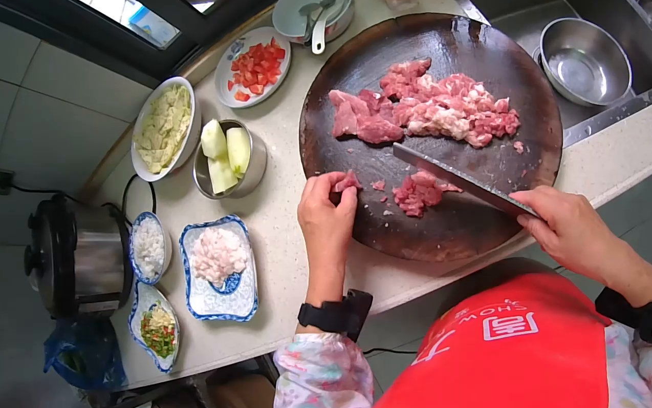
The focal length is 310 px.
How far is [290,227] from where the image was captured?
516 mm

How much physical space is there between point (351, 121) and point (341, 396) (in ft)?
1.15

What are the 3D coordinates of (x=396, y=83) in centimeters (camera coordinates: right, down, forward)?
(9.5, -17.2, 41.5)

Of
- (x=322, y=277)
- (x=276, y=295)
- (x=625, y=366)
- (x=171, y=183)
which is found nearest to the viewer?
(x=625, y=366)

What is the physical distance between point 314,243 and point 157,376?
2.121 ft

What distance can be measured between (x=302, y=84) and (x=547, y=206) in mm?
453

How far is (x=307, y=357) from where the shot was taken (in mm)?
314

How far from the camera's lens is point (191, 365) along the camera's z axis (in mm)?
602

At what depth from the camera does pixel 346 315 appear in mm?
344

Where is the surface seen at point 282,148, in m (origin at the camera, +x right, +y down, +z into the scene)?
(-0.078, -0.097, 0.542)

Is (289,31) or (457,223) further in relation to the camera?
(289,31)

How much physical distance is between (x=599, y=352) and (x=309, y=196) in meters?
0.33

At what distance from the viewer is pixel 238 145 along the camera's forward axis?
20.37 inches

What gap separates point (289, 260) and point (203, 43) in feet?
1.64

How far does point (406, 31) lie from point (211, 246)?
49.7cm

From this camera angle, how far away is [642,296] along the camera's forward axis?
0.540ft

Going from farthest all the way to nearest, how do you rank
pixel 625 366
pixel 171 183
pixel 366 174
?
pixel 171 183 → pixel 366 174 → pixel 625 366

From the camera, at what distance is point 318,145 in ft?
1.53

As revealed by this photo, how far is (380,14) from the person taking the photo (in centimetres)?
52.7

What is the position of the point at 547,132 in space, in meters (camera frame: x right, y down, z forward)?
(0.294, -0.104, 0.340)

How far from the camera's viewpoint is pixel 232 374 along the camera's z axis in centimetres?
114.4

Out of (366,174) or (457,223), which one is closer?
(457,223)

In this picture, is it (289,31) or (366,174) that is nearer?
(366,174)
